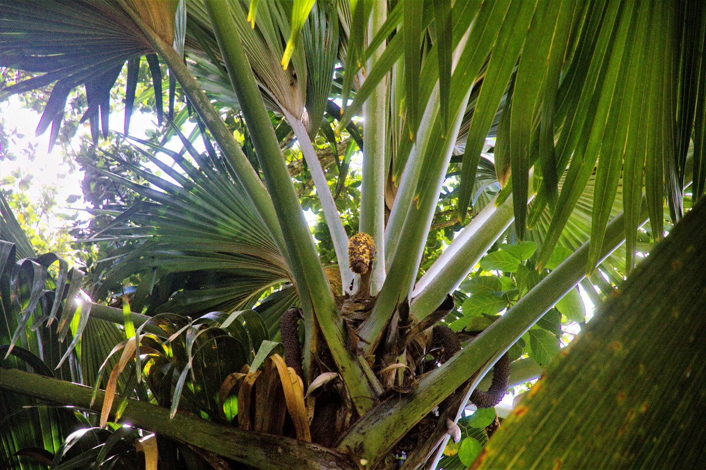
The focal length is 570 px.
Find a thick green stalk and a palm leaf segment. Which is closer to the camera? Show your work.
Thick green stalk: pixel (474, 354), depth: about 167.8 cm
Palm leaf segment: pixel (190, 240), depth: about 234.8 cm
Compare the depths: 167.8 < 234.8
Answer: thick green stalk
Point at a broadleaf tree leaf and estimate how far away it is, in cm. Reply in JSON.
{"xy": [483, 304], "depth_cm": 217.3}
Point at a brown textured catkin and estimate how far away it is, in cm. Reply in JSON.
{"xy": [498, 373], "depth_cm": 191.1}
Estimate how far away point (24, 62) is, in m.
2.359
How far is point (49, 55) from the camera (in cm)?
239.7
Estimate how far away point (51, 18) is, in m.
2.180
